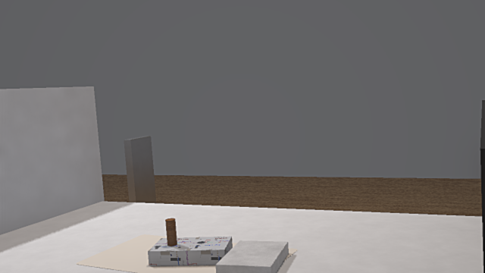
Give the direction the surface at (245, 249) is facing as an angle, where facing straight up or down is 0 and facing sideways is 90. 0°
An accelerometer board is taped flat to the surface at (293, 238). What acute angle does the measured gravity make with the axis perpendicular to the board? 0°
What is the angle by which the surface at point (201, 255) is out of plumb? 0°
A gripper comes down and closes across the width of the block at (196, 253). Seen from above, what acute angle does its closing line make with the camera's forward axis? 8°
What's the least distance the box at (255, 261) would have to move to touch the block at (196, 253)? 6 mm
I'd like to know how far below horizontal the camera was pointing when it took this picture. 5°
